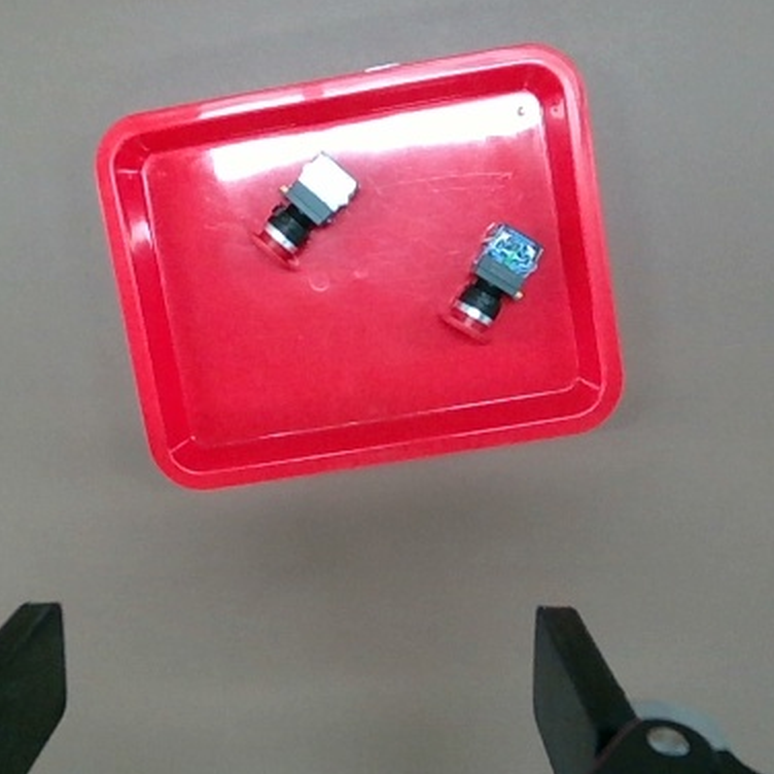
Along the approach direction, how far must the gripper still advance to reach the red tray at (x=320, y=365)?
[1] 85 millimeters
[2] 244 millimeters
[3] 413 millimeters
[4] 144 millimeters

3

